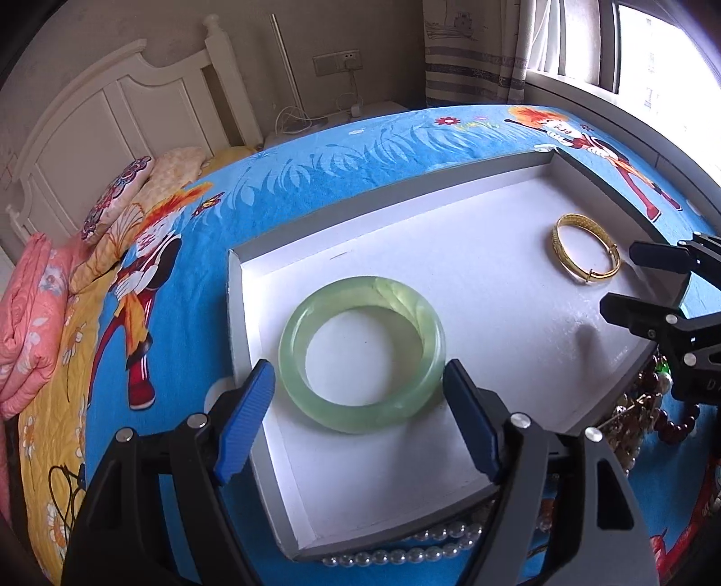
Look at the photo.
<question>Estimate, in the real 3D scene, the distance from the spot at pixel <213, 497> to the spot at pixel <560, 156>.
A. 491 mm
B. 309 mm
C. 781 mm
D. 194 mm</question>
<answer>B. 309 mm</answer>
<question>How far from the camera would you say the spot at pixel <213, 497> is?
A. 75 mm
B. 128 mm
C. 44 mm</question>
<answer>C. 44 mm</answer>
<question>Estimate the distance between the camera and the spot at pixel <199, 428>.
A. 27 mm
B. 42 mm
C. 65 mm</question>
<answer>C. 65 mm</answer>
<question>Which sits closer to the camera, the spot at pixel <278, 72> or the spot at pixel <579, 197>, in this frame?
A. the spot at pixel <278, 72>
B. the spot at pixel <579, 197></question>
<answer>B. the spot at pixel <579, 197></answer>
